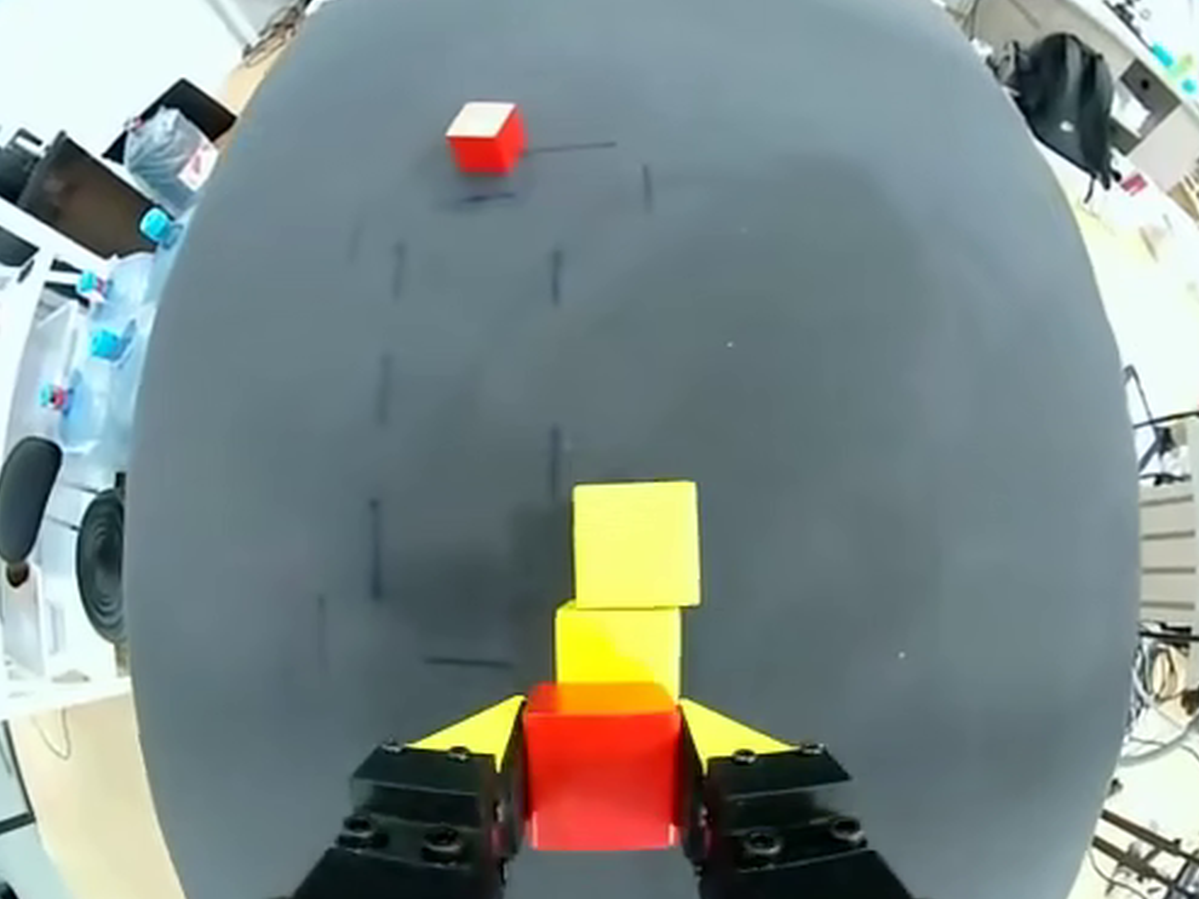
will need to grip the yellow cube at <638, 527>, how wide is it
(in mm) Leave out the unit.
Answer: 30
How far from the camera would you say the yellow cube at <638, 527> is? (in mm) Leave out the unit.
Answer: 122
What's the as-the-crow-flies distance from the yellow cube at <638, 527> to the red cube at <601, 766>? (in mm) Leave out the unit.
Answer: 56
